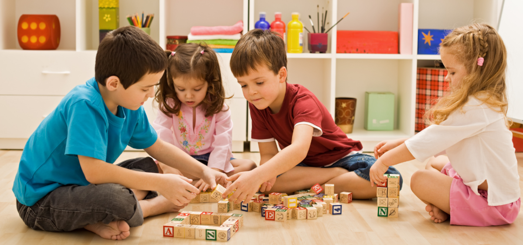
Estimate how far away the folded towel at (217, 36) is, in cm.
231.8
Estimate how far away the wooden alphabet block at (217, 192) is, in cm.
132.5
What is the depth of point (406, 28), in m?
2.457
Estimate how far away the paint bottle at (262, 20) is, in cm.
237.3
